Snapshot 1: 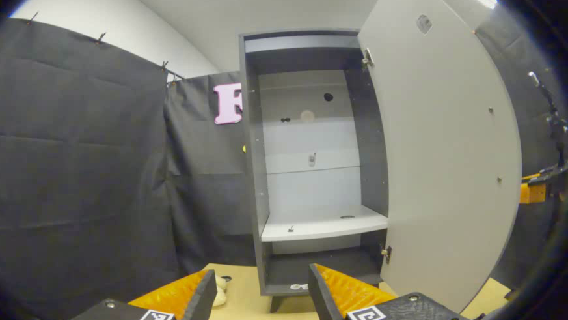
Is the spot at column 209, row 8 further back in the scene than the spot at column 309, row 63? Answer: yes
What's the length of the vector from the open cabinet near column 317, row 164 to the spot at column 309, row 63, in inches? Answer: 16.8 inches
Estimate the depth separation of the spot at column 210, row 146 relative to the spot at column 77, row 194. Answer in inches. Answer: 23.7 inches
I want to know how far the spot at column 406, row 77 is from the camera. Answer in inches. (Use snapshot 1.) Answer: 14.7 inches
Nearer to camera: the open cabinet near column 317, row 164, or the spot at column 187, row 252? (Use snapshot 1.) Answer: the open cabinet near column 317, row 164
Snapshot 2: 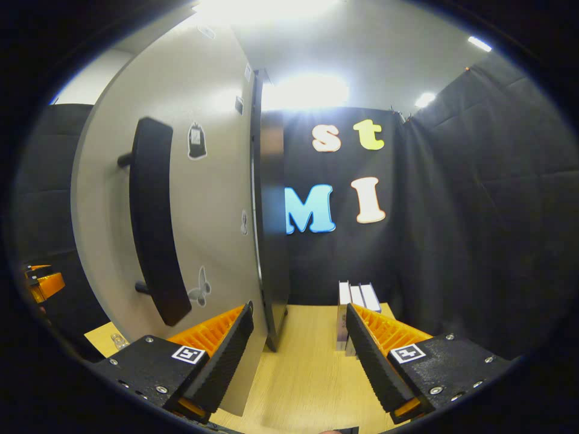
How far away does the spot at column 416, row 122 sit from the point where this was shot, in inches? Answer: 34.6 inches
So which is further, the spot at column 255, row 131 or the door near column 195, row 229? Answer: the spot at column 255, row 131
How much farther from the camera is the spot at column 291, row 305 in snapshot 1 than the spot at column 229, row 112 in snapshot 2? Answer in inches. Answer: 10.4 inches
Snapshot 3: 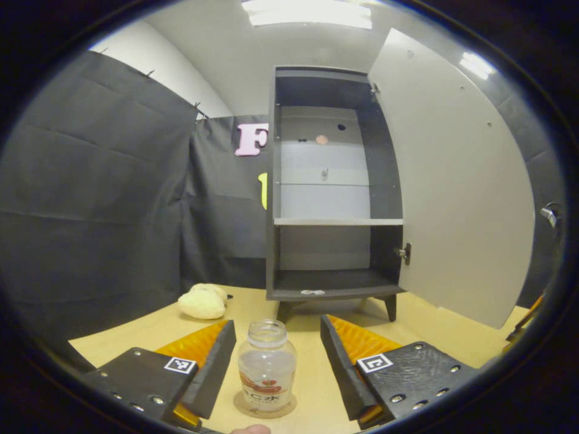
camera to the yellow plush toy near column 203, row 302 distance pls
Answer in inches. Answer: 17.8 inches
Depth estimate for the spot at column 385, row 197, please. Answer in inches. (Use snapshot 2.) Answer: 37.9 inches
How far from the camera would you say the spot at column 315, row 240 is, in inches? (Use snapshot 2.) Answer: 38.9 inches
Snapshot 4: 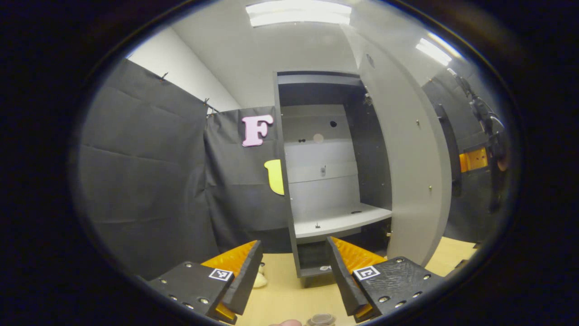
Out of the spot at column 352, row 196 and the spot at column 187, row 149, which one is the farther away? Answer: the spot at column 187, row 149
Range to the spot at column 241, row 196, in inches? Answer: 40.1 inches
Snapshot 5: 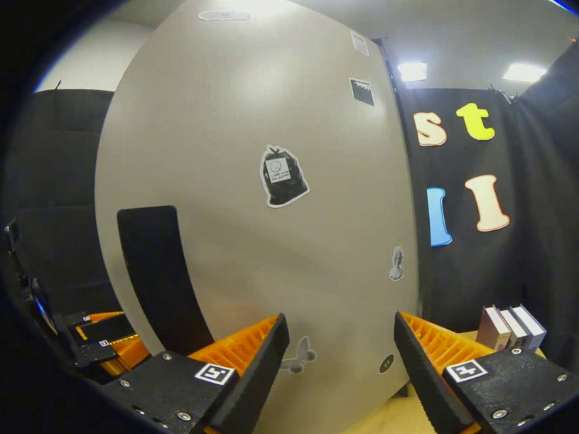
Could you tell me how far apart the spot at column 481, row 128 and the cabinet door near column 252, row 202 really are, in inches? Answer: 48.2 inches
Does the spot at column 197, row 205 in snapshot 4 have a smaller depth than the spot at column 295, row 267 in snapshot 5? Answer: no
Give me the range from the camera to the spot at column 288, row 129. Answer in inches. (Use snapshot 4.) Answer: 29.2 inches
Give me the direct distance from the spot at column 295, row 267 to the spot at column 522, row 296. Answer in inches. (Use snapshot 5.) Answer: 42.3 inches
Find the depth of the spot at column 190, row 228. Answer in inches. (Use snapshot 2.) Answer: 7.7 inches
